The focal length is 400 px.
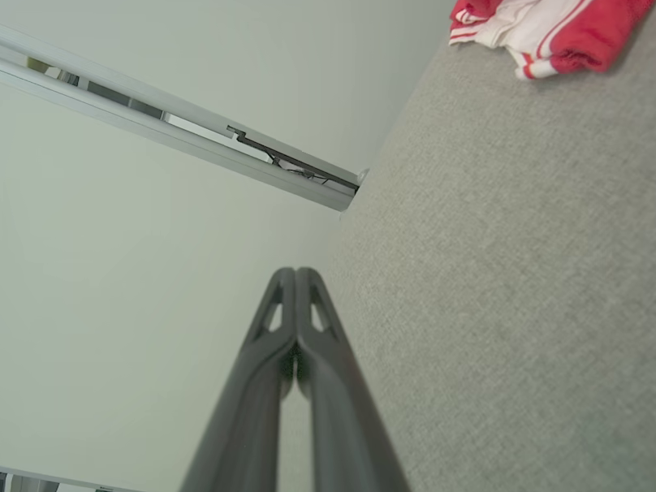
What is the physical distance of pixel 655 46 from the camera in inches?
6.94

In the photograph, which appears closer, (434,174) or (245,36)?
(434,174)

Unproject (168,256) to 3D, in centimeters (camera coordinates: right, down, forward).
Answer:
(-33.3, 2.2, 80.0)

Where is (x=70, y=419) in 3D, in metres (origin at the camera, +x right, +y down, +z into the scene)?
(-0.670, 0.446, 0.925)

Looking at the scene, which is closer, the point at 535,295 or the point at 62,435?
the point at 535,295

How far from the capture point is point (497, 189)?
0.746 feet

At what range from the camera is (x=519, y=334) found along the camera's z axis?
17.6cm

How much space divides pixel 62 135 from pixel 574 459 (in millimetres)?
815

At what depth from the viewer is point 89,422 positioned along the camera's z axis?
3.085 feet

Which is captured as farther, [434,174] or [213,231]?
[213,231]

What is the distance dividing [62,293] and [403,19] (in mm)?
839

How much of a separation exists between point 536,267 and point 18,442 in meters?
1.220

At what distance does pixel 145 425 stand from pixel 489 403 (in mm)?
1061

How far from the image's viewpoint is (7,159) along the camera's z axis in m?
0.670

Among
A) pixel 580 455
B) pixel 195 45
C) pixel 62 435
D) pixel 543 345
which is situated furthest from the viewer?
pixel 62 435

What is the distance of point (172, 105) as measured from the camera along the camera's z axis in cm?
69.2

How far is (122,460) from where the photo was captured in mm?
1017

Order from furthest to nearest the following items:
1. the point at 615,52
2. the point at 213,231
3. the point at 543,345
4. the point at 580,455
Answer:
1. the point at 213,231
2. the point at 615,52
3. the point at 543,345
4. the point at 580,455

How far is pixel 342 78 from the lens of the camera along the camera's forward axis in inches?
28.70

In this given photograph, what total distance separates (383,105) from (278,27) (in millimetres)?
224

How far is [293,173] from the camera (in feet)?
2.573

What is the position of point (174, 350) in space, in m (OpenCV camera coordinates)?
(-0.369, 0.247, 0.895)

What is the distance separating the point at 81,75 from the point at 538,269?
74.1 cm
